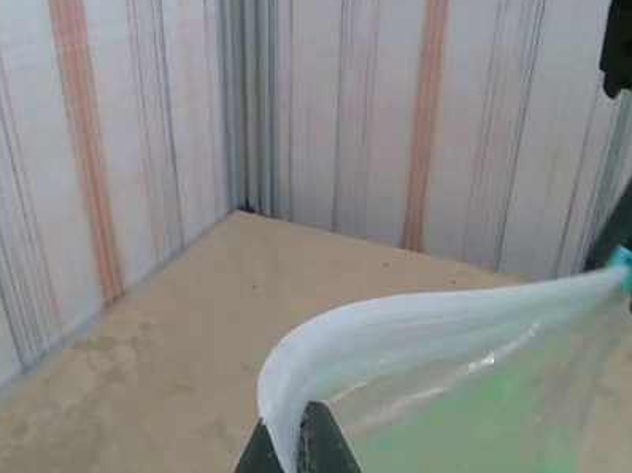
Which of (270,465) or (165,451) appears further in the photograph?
(165,451)

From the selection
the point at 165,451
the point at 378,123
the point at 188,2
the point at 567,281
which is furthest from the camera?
the point at 378,123

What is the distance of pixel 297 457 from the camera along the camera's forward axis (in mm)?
77

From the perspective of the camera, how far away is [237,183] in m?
0.936

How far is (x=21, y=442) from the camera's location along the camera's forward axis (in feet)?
1.704

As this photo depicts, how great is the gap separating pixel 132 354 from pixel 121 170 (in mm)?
212

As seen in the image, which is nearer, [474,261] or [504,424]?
[504,424]

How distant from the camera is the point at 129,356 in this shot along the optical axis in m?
0.621

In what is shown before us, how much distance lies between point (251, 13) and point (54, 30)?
0.319 metres

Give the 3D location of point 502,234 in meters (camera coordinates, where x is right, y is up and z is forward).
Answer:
(0.244, 0.004, 0.825)

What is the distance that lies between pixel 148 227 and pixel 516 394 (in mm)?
671

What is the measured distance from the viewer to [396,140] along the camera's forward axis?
831mm

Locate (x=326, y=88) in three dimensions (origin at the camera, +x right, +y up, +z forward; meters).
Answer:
(0.013, 0.202, 0.840)

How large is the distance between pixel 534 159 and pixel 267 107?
369mm

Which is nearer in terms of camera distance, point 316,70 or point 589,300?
point 589,300

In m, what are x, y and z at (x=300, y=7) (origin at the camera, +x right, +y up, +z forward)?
(-0.020, 0.302, 0.805)

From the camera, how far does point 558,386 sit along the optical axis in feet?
0.507

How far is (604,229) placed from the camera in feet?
0.520

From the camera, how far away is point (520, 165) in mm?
778

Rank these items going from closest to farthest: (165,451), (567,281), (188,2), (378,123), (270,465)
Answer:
(270,465)
(567,281)
(165,451)
(188,2)
(378,123)

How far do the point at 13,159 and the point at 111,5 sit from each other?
0.639 feet

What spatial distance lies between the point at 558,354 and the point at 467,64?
66.1 centimetres

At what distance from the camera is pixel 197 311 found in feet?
2.262
